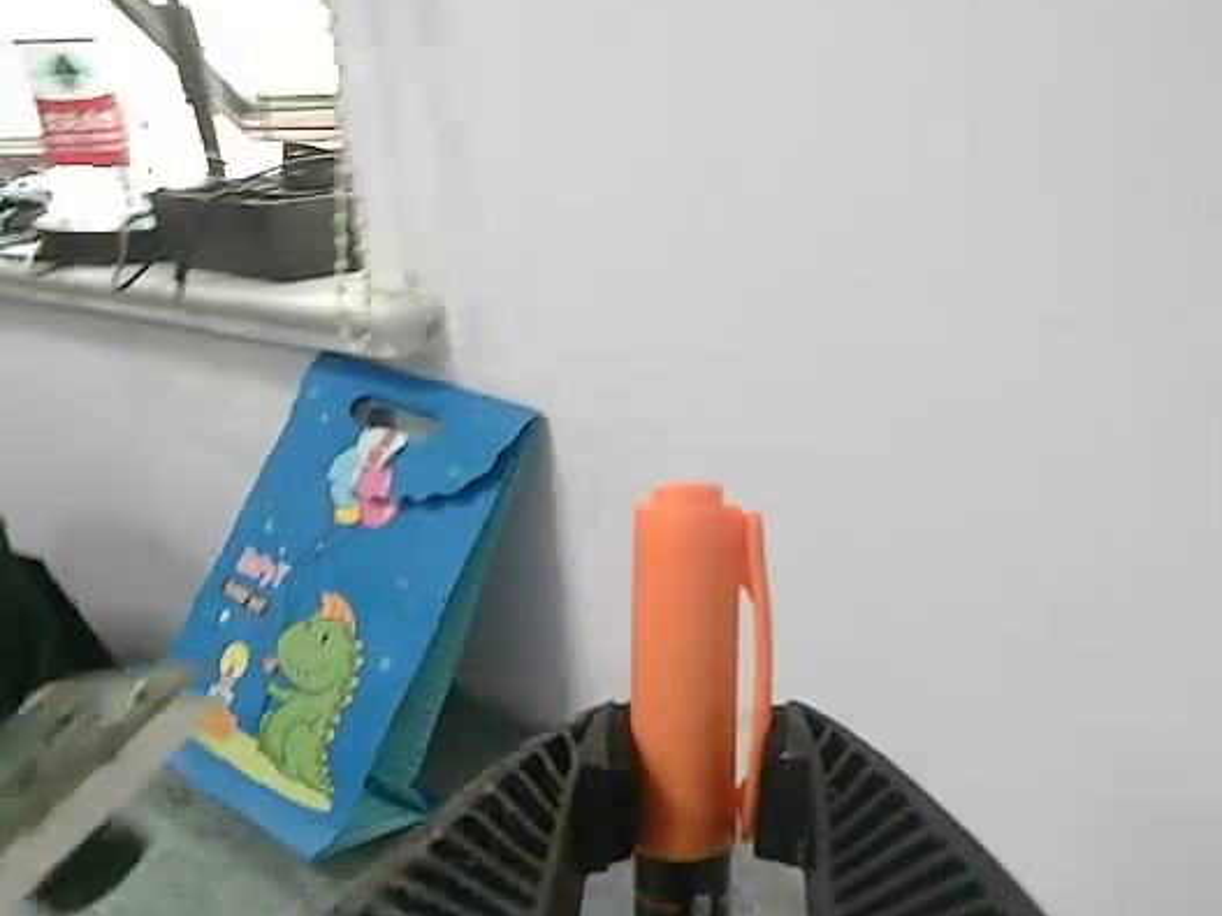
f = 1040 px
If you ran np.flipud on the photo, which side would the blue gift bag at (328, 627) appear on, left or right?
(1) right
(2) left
2
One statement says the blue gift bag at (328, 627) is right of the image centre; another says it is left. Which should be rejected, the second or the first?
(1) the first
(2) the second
1
